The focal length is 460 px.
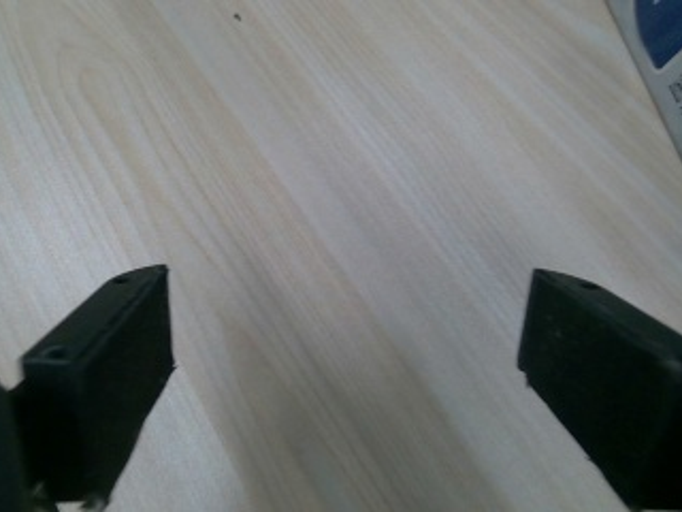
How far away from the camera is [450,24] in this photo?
6.83 inches

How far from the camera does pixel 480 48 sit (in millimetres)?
172

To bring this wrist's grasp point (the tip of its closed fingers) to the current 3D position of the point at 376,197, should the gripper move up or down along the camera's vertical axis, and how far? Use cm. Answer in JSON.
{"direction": "up", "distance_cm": 2.6}

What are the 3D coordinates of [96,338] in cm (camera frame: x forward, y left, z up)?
(6.6, 3.6, -1.2)

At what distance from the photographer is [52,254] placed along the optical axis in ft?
0.474

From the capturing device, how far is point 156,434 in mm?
134

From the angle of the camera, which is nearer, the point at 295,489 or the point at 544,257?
the point at 295,489

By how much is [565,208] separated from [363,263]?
6.9 cm

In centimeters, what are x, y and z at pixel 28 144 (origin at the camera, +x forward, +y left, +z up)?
(15.3, 11.0, 4.0)

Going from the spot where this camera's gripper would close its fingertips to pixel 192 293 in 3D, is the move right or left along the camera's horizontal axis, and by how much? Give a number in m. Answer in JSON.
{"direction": "left", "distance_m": 0.046}

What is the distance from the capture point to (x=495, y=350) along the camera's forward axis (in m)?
0.146

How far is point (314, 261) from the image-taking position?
0.149 m

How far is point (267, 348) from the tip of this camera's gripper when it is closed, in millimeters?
42

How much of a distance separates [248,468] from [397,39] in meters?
0.153

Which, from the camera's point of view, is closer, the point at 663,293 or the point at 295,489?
the point at 295,489

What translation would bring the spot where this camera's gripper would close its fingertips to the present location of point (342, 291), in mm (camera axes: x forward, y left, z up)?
(35, -1, -5)

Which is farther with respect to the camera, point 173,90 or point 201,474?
point 173,90

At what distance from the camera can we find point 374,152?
0.523ft

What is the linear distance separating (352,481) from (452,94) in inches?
5.14

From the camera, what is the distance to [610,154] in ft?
0.538

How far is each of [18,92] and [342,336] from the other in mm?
145

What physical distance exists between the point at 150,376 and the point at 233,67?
12.2 cm

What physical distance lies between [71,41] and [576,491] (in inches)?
8.85

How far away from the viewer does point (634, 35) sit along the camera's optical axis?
0.171 m

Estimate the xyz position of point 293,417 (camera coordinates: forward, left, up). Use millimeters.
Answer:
(137, 15, -48)
